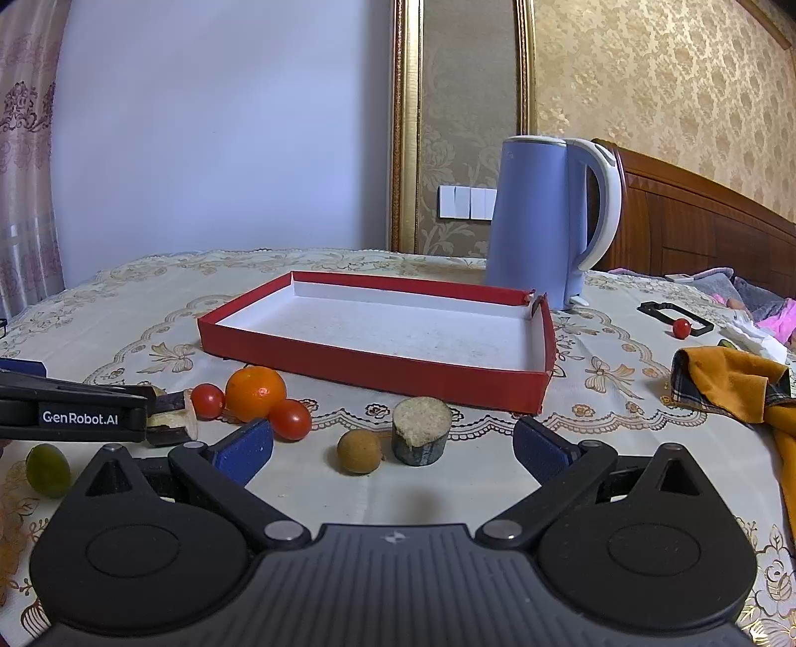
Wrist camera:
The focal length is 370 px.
(1) Is it accurate to tell a viewer of this photo that the small red ball at (205,396) sits on the left side of the brown fruit at (360,455)?
Solution: Yes
(2) Someone faces the lens and wants the blue kettle at (540,250). Starting from the small red ball at (205,396), which way should they reach, their left or right?
Solution: Left
(3) Suppose someone mistakenly exchanged the positions of the brown fruit at (360,455) and the blue kettle at (540,250). Would the brown fruit at (360,455) end up on the right or left of the blue kettle at (540,250) from this camera's view?
Solution: Right
(4) Tearing strips off a print of this image starting at its bottom, which of the blue kettle at (540,250) or the brown fruit at (360,455) is torn away first?
Solution: The brown fruit
